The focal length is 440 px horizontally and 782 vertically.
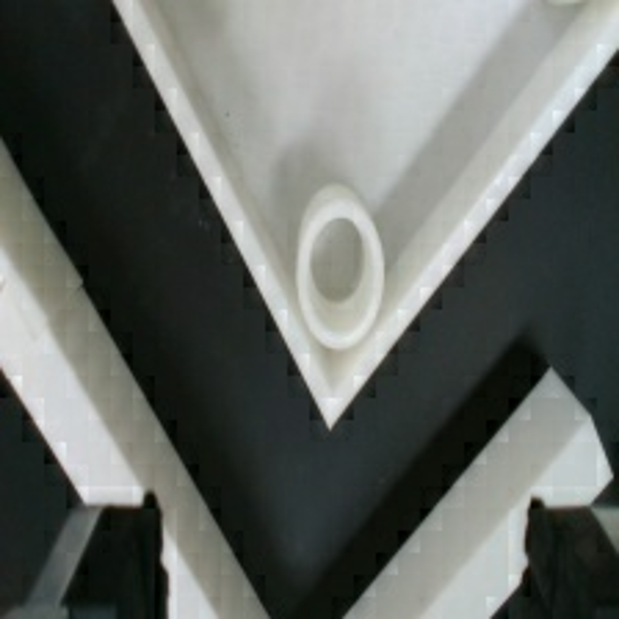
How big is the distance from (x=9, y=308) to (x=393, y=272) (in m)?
0.15

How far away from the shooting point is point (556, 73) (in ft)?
0.55

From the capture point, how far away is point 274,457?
8.13 inches

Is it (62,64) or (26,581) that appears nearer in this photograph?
(62,64)

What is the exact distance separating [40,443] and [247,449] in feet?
0.31

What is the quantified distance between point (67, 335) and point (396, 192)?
0.14 meters

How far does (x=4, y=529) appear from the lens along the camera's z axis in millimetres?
210

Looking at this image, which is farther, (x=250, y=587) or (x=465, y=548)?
(x=250, y=587)

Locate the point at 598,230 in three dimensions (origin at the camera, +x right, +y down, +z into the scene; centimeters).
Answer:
(12.6, -1.8, 19.3)

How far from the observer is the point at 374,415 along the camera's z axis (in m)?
0.20

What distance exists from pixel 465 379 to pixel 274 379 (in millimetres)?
88

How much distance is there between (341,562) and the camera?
0.713ft

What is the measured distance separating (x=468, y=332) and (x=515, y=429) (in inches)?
1.32

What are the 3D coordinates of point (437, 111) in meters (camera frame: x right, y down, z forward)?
(0.051, -0.045, 0.181)

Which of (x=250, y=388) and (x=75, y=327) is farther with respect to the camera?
(x=250, y=388)

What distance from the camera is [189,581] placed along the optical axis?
7.22 inches

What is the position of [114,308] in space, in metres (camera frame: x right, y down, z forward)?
(-0.087, 0.001, 0.191)

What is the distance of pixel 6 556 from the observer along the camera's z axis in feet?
0.70

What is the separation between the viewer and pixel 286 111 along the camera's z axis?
0.587 feet

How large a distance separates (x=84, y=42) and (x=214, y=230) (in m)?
0.06

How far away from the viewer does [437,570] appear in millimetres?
195
